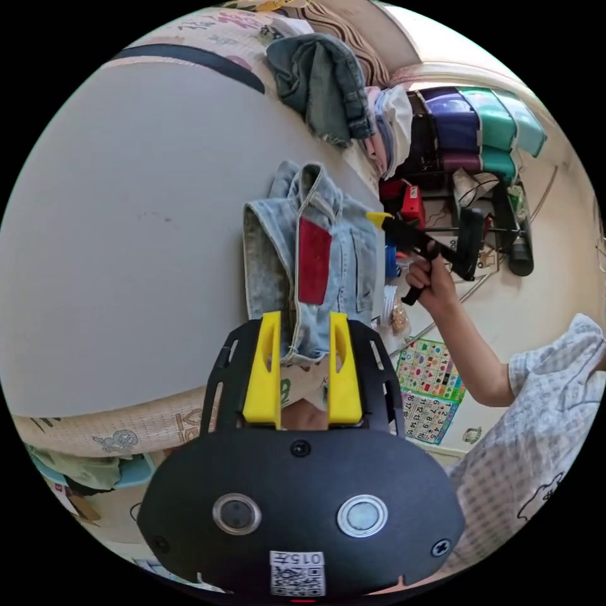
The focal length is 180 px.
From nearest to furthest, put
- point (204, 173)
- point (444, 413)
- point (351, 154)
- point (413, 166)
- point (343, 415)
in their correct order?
point (343, 415), point (204, 173), point (351, 154), point (413, 166), point (444, 413)

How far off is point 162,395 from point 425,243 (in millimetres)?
426

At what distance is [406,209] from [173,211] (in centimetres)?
146.7

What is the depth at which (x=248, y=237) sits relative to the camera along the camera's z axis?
18.0cm

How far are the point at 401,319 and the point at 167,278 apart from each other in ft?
4.654

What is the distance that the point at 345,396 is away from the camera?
0.222ft

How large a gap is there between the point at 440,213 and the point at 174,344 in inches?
83.13

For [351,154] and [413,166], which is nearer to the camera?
[351,154]

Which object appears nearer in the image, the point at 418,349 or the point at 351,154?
the point at 351,154

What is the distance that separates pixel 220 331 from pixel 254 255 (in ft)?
0.324

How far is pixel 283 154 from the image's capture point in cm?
22.9

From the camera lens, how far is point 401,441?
4.5cm

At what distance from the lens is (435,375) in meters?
1.390

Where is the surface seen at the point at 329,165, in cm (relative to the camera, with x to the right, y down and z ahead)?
(5.3, -33.3, 32.8)

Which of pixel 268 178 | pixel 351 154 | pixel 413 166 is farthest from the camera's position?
pixel 413 166

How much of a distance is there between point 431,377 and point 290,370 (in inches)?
69.74

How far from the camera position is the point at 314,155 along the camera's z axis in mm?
288

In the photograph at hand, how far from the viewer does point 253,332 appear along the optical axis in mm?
98

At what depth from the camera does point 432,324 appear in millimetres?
1398

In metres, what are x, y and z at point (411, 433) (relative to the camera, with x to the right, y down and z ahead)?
(1.184, 1.402, 1.490)

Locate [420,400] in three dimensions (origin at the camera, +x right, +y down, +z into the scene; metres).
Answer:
(1.179, 0.948, 1.464)

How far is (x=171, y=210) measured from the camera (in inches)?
5.27

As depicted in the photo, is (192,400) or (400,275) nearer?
(192,400)
